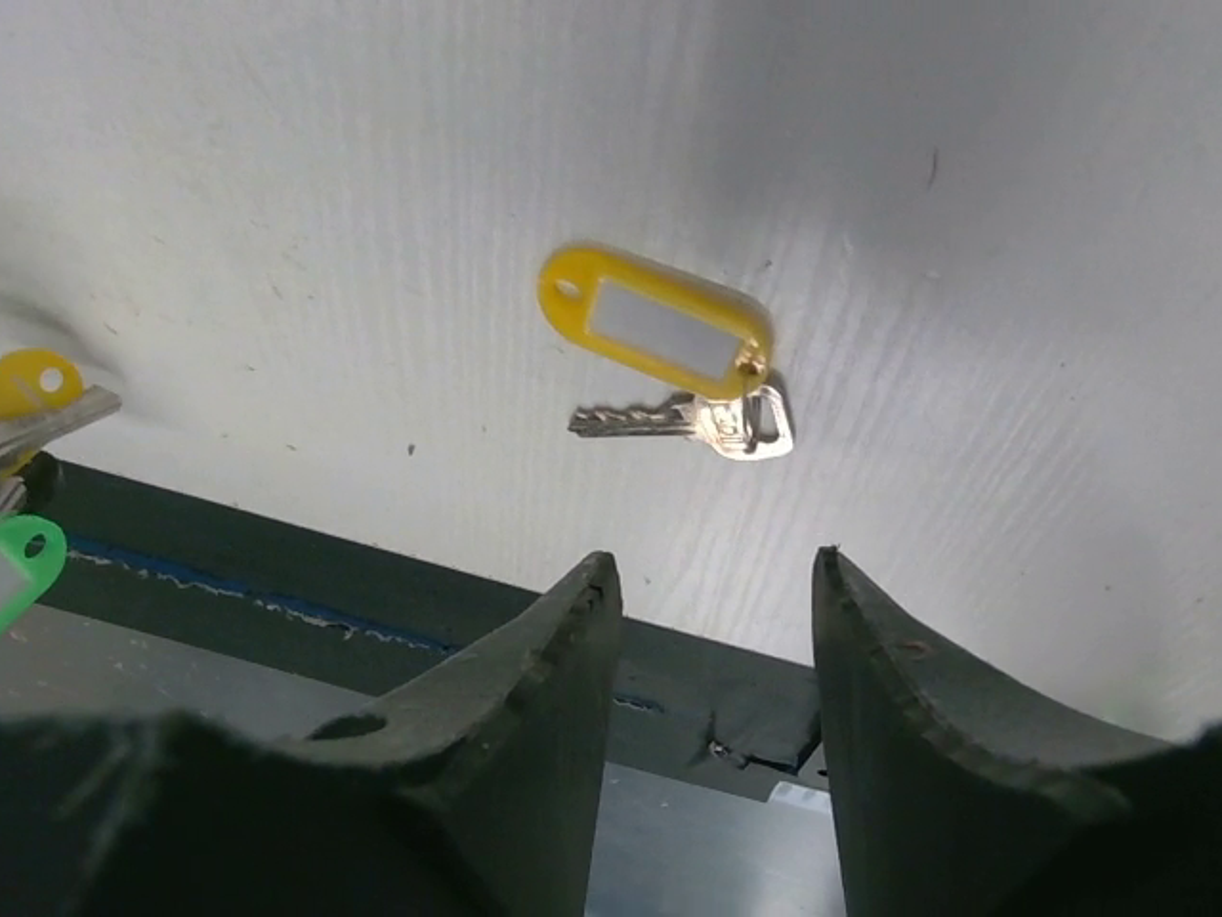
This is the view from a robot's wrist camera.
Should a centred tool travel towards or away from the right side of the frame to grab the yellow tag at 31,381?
Away from.

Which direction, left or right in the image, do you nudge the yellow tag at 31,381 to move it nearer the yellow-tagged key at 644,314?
Right.

